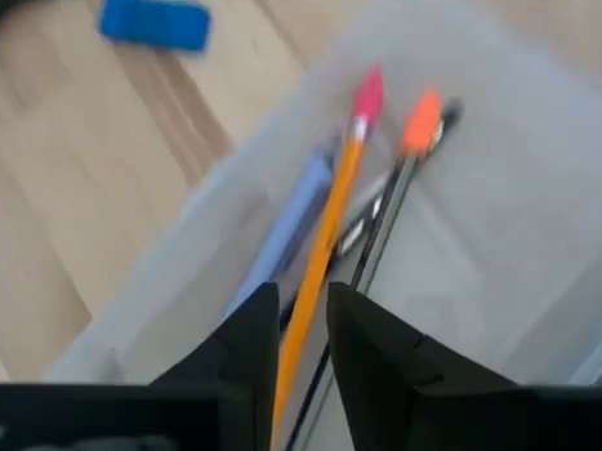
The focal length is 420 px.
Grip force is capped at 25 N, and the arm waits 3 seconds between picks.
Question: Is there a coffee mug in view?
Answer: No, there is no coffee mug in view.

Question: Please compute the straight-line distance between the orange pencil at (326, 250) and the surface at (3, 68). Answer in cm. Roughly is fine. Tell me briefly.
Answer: Around 17 centimeters, point to point.

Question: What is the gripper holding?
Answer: Its fingers are on either side of an orange pencil, but it isn't clear that they are gripping it.

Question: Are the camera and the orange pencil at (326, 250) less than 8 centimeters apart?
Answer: No

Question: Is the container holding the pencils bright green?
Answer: No, the container holding the pencils is whitish and translucent.

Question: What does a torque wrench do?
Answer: It tightens a bolt or nut to a chosen torque.

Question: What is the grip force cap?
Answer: 25 N

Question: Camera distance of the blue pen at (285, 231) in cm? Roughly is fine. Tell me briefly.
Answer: Roughly 17 centimeters.

